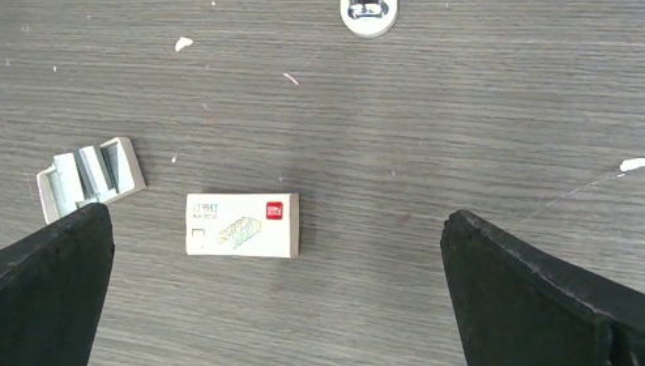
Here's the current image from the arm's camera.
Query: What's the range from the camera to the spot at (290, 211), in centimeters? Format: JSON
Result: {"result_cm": 26.9}
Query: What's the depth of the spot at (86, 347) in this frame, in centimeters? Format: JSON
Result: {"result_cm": 13.0}
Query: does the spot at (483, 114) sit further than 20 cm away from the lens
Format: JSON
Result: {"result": true}
